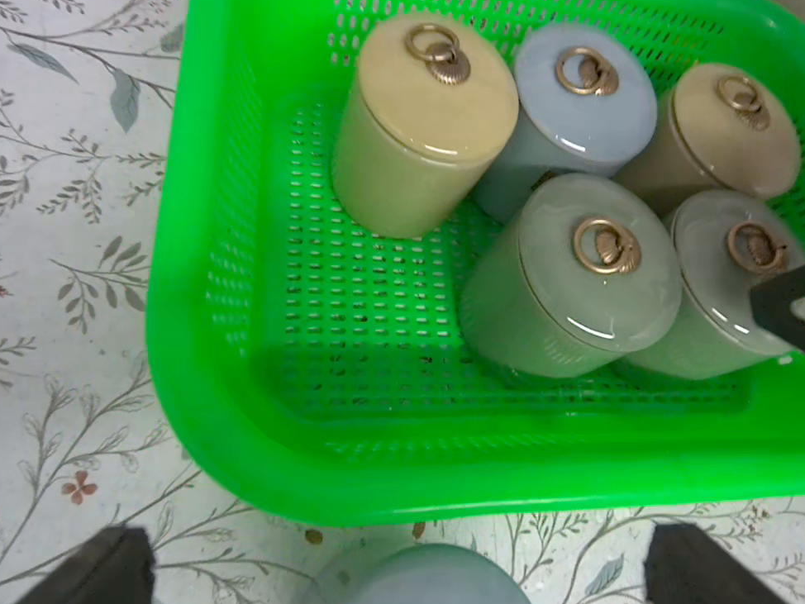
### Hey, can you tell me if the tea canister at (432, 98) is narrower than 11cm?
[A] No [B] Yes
B

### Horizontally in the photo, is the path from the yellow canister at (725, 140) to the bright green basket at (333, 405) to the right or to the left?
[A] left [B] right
A

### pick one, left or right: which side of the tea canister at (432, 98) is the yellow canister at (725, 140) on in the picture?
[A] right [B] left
A

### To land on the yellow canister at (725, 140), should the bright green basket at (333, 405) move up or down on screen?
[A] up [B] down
A

